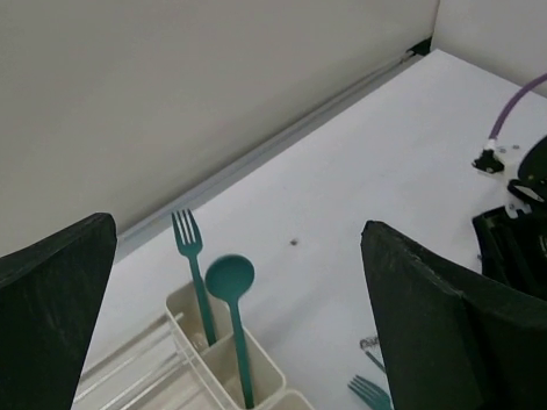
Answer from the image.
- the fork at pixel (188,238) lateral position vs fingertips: 5.4 centimetres to the left
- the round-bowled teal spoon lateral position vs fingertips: 1.5 centimetres to the left
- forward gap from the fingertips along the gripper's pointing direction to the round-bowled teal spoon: 9.2 centimetres
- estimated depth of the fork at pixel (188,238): 41.1 centimetres
